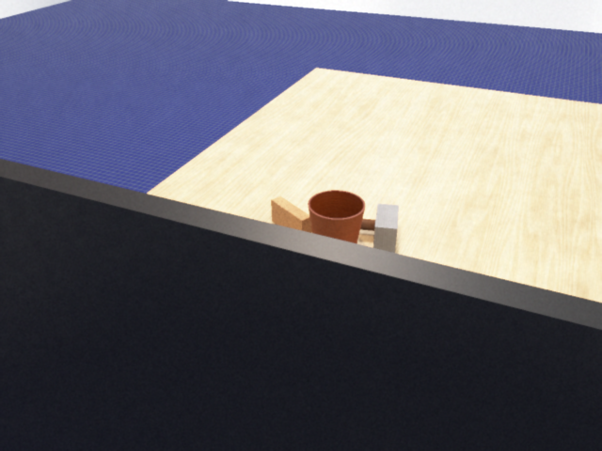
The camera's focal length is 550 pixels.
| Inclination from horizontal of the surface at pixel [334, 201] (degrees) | 82 |
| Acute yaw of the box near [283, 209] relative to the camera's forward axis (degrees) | 38 |
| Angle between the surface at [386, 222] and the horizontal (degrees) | 0 |
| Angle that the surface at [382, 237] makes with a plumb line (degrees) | 0 |
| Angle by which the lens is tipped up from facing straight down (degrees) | 57 |
